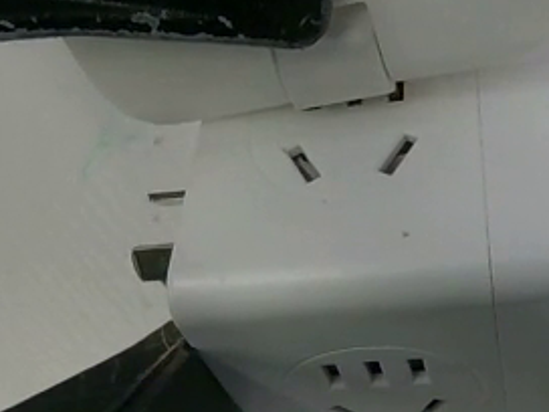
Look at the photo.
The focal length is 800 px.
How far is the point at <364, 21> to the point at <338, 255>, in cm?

About 3.1 centimetres.

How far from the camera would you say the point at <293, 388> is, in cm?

About 12.2 centimetres.

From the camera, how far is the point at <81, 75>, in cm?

About 22.5 centimetres.

